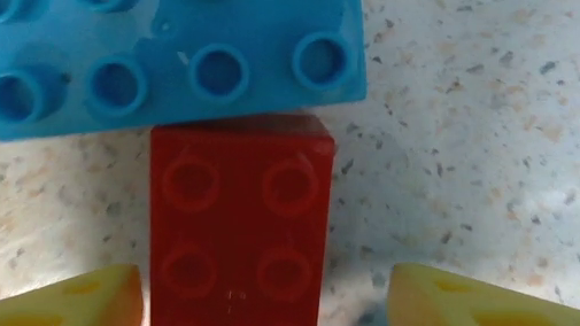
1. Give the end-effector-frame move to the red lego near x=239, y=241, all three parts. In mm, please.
left 5 millimetres, then up 18 millimetres, then back 7 millimetres
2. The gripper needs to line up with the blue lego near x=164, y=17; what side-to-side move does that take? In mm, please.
left 16 millimetres
